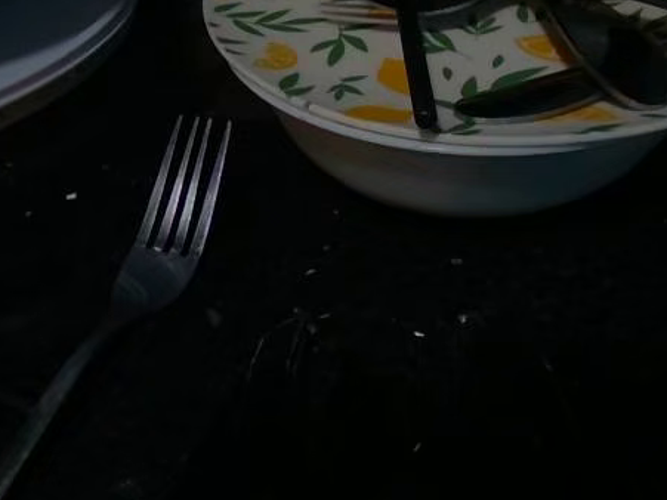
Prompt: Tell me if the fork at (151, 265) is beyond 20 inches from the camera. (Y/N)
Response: N

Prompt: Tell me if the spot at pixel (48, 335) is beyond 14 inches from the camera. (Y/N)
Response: N

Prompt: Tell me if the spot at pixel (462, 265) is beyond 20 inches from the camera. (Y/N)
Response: N

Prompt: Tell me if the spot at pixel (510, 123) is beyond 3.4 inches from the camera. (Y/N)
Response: Y

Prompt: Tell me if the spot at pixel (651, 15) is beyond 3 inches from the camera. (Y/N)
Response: Y

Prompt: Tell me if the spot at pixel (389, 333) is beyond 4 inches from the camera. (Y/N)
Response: Y

